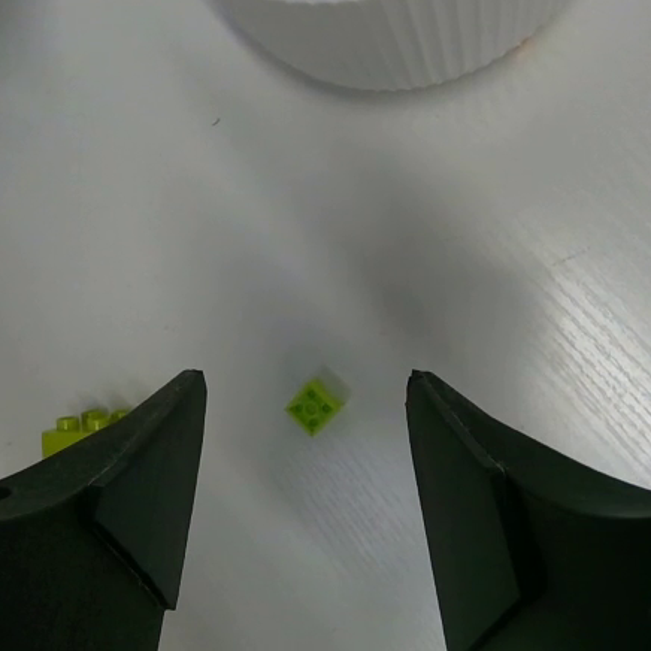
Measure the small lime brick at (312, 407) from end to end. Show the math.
Real span ≈ 1.7 cm
Edge pixels: (298, 422), (329, 391)
Span in pixels = √((329 − 298)² + (422 − 391)²) = 44 px
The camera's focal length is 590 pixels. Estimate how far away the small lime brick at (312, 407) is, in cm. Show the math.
Distance from the camera = focal length × real span ÷ span in pixels = 590 × 1.7 ÷ 44 = 22.8 cm
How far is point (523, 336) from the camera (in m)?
0.218
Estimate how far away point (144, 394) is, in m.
0.266
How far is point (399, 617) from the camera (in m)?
0.231
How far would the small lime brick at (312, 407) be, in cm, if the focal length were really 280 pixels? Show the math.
Distance from the camera = focal length × real span ÷ span in pixels = 280 × 1.7 ÷ 44 = 10.8 cm
